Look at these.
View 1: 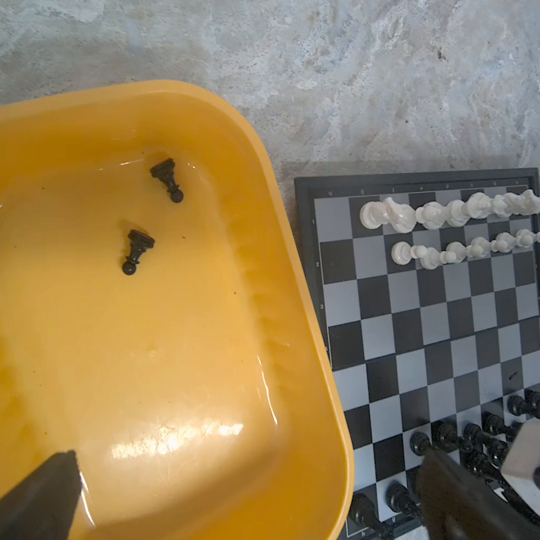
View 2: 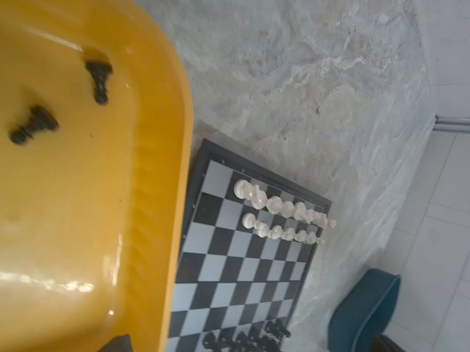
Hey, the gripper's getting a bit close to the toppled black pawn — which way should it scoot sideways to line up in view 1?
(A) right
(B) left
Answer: B
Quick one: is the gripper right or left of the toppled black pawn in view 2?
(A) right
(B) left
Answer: A
